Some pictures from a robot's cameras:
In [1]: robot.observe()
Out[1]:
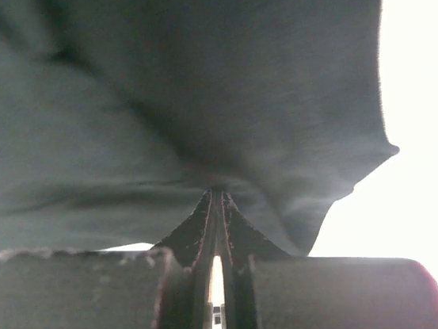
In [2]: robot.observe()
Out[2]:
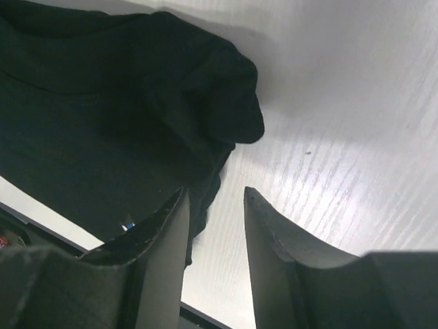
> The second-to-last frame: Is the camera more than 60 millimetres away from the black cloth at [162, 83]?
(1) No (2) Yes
2
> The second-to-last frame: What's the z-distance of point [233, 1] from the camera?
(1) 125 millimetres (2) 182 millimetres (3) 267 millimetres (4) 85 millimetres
4
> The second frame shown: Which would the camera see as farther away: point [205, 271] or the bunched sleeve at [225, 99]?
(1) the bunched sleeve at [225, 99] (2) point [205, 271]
2
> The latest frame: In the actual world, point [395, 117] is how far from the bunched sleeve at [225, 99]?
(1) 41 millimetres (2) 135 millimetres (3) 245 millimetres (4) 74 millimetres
4
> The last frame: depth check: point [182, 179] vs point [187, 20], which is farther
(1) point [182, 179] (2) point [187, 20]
1
